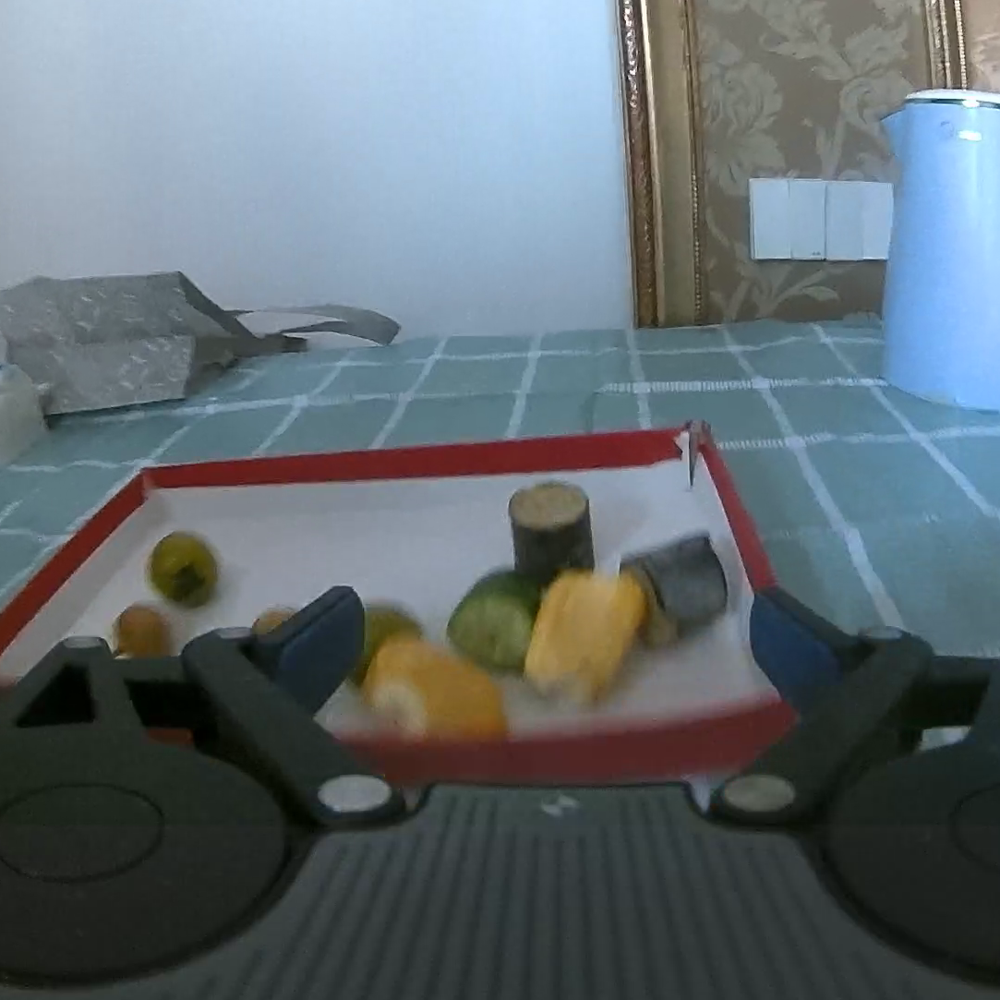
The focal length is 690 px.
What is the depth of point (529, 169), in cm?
76.4
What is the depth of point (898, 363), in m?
0.480
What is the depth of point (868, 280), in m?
0.715
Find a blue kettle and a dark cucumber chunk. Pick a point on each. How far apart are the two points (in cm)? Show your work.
Blue kettle: at (980, 311), depth ≈ 42.1 cm
Dark cucumber chunk: at (492, 620), depth ≈ 23.4 cm
Difference in the image plane ≈ 35.7 cm
Depth difference = 42.1 - 23.4 = 18.7 cm
Total distance = sqrt(difference in the image plane^2 + depth difference^2) = sqrt(35.7^2 + 18.7^2) = 40.3 cm
